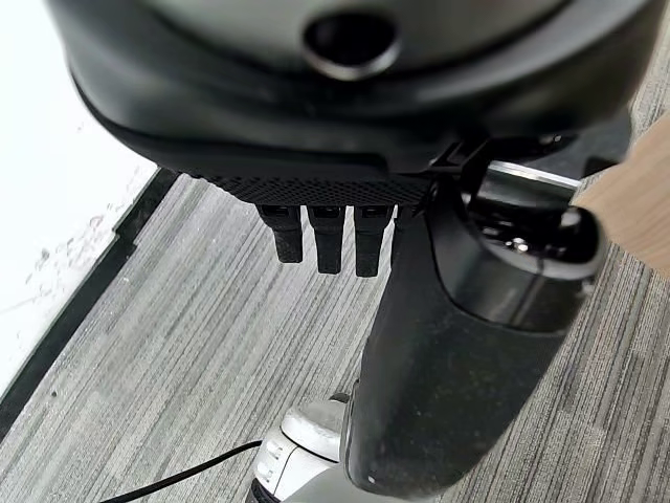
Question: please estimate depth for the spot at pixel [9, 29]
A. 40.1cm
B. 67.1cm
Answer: A

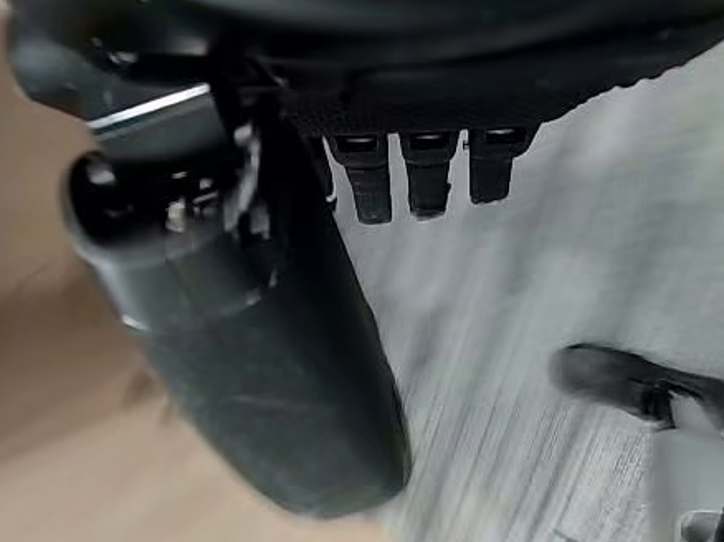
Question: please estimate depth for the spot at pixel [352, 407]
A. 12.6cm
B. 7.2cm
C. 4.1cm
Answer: B

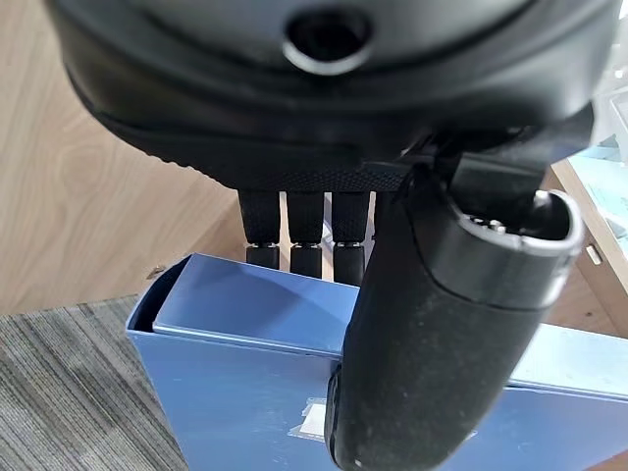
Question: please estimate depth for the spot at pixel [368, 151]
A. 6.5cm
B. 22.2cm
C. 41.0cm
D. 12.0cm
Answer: A

